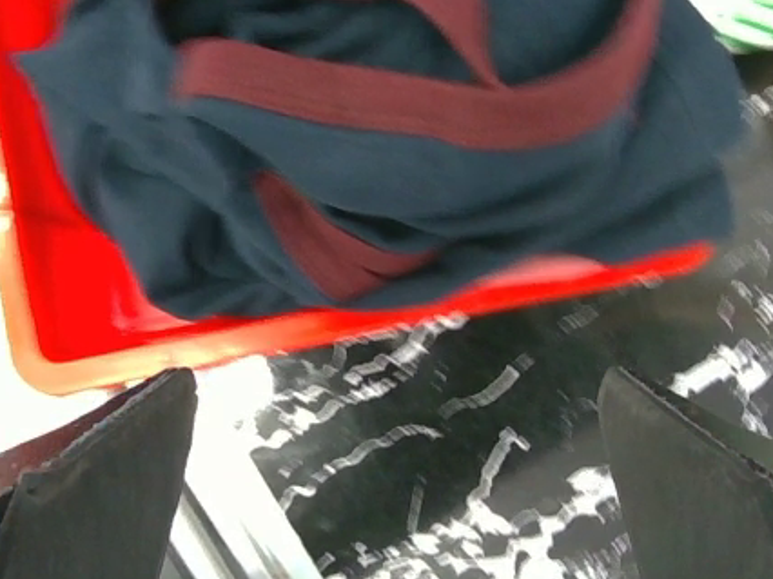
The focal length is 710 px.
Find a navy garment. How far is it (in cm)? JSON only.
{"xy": [343, 75], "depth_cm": 19.7}
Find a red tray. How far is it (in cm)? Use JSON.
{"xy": [84, 329], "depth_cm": 30.9}
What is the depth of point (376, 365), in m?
0.362
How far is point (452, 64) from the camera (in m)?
0.201
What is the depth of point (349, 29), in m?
0.212
